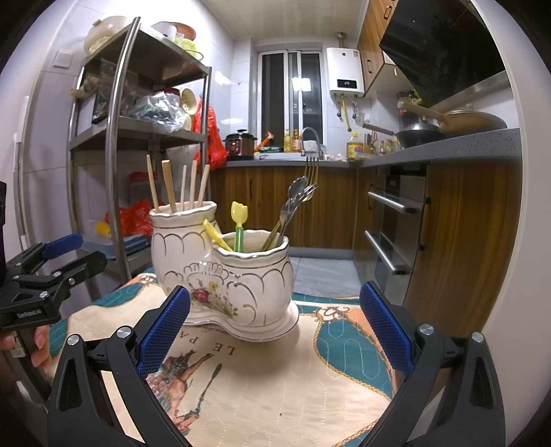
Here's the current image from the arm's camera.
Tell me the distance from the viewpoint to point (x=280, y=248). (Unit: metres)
0.202 m

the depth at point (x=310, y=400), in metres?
0.143 m

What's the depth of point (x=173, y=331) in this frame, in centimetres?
8.4 cm

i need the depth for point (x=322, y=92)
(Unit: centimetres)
195.7 cm

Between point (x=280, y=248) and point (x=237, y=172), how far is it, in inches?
61.4 in

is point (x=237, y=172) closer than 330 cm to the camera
yes

